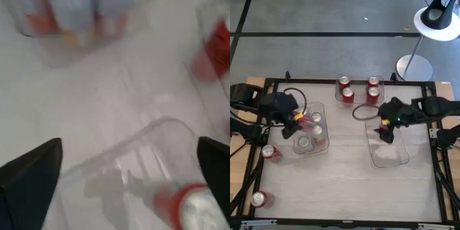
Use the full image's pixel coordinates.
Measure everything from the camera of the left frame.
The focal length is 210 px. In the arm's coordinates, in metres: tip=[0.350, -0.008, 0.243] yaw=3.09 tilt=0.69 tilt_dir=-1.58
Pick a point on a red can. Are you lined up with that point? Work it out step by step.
Red can: at (189, 205)
Spot straight below the gripper: (124, 174)
Error right in the picture: about 0.064 m
Error up in the picture: about -0.037 m
Picture right, in the arm's axes = (cos(yaw), sin(yaw)) = (cos(3.09), sin(3.09)) = (-0.999, 0.052)
Picture up, in the arm's axes = (-sin(yaw), cos(yaw)) = (-0.052, -0.999)
Move = error right * picture right + error up * picture up = 0.064 * (-0.999, 0.052) + (-0.037) * (-0.052, -0.999) = (-0.062, 0.040) m
Target = tip + move = (0.350, -0.008) + (-0.062, 0.040) = (0.288, 0.032) m
Distance to move = sqrt((-0.062)^2 + 0.040^2) = 0.074 m
Lined up (within 0.02 m)? 0.074 >= 0.02, so no
